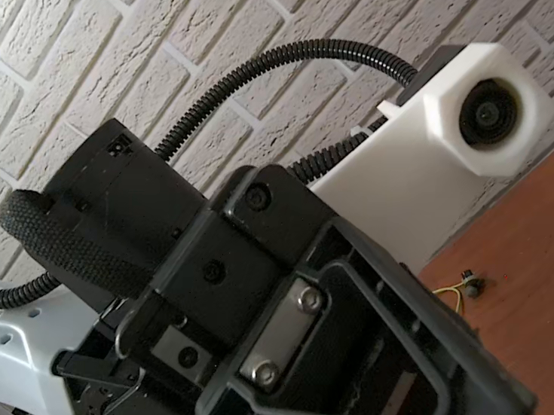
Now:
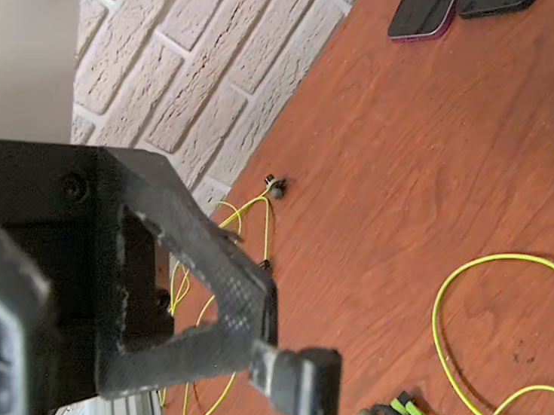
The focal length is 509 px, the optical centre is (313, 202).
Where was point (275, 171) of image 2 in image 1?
[475, 265]
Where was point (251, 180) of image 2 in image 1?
[446, 265]
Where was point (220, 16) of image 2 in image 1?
hidden
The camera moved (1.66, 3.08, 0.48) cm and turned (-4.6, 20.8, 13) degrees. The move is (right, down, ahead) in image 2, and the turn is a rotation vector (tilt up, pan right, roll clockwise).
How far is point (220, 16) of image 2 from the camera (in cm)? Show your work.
In image 1: hidden, so can't triangulate
Estimated depth ≈ 58.3 cm
